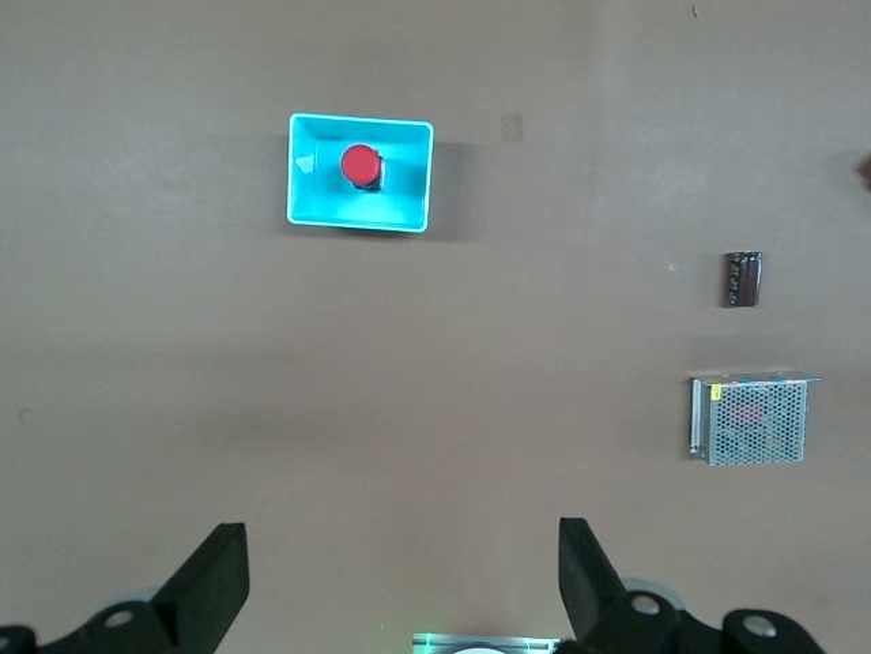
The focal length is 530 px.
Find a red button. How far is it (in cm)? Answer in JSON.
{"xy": [361, 162], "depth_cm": 52.7}
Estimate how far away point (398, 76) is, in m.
0.578
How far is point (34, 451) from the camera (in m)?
0.643
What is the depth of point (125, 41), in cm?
57.2
